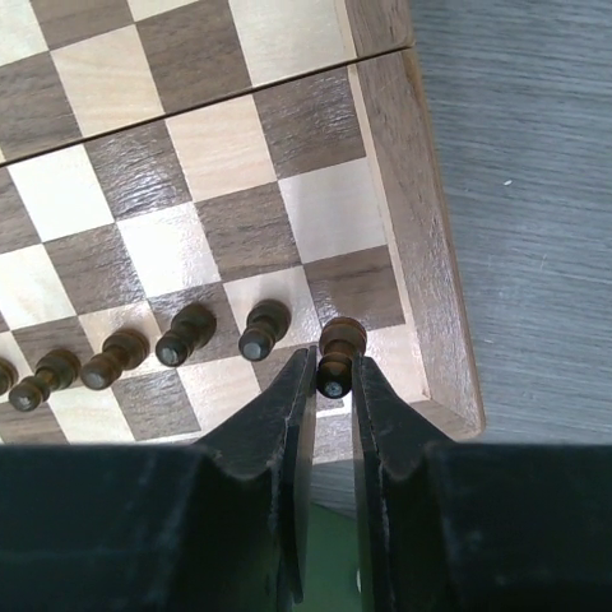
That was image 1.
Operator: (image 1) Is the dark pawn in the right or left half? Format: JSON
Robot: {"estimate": "left"}
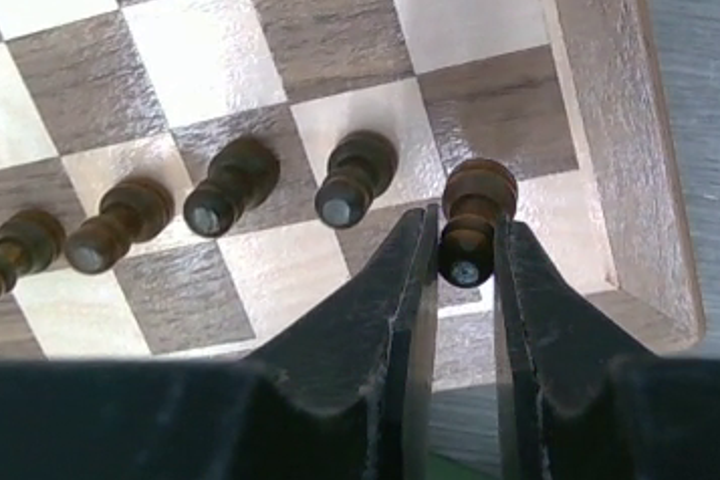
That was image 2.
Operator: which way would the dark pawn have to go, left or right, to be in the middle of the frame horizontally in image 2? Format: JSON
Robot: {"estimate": "right"}
